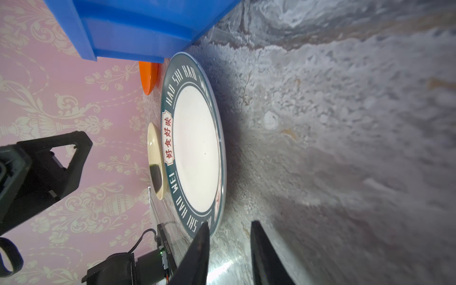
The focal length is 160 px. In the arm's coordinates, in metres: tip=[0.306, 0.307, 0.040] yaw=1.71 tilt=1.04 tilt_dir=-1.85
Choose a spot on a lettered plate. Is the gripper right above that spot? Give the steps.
Lettered plate: pixel (192, 132)
Spot straight below the gripper: (227, 230)
Error right in the picture ≈ -0.097 m
Error up in the picture ≈ 0.048 m
Picture right, in the arm's axes = (cos(yaw), sin(yaw)) = (cos(1.71), sin(1.71)) = (-0.139, 0.990)
Picture up, in the arm's axes = (-sin(yaw), cos(yaw)) = (-0.990, -0.139)
Move = error right * picture right + error up * picture up = -0.097 * (-0.139, 0.990) + 0.048 * (-0.990, -0.139) = (-0.034, -0.103) m
Target = tip + move = (0.306, 0.307) + (-0.034, -0.103) = (0.272, 0.204) m
Distance to move = sqrt((-0.034)^2 + (-0.103)^2) = 0.108 m
Lined up (within 0.02 m)? 0.108 >= 0.02, so no
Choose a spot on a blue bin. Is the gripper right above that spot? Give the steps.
Blue bin: pixel (152, 21)
Spot straight below the gripper: (227, 230)
Error right in the picture ≈ -0.059 m
Error up in the picture ≈ 0.126 m
Picture right, in the arm's axes = (cos(yaw), sin(yaw)) = (cos(1.71), sin(1.71)) = (-0.139, 0.990)
Picture up, in the arm's axes = (-sin(yaw), cos(yaw)) = (-0.990, -0.139)
Move = error right * picture right + error up * picture up = -0.059 * (-0.139, 0.990) + 0.126 * (-0.990, -0.139) = (-0.117, -0.076) m
Target = tip + move = (0.306, 0.307) + (-0.117, -0.076) = (0.189, 0.231) m
Distance to move = sqrt((-0.117)^2 + (-0.076)^2) = 0.140 m
Lined up (within 0.02 m)? 0.140 >= 0.02, so no
